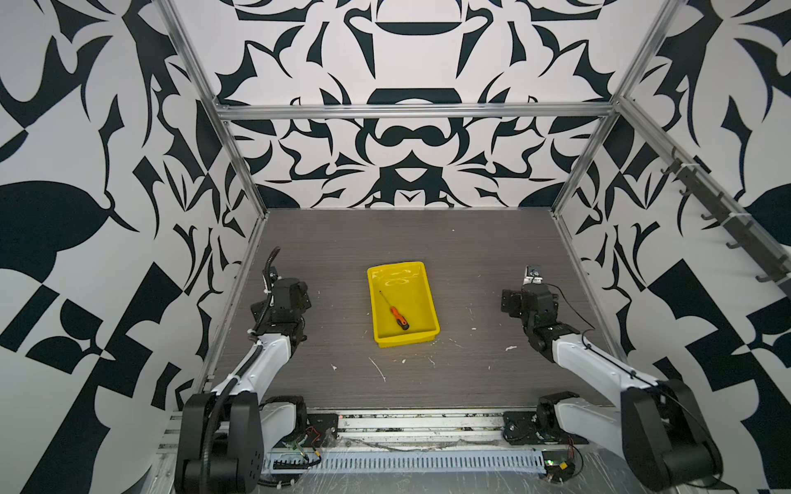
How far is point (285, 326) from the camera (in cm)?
66.9
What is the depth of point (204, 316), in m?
0.921
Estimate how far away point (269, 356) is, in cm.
54.6
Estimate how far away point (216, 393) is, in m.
0.446
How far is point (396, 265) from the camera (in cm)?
99.0
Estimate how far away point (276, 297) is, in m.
0.679
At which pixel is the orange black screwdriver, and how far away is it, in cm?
(400, 322), 91.3 cm
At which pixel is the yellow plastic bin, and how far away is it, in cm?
(404, 311), 94.6 cm
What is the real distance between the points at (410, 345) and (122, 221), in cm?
73.5
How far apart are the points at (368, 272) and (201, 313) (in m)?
0.502
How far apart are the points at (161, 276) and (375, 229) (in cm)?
72.5
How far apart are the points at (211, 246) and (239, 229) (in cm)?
18.1
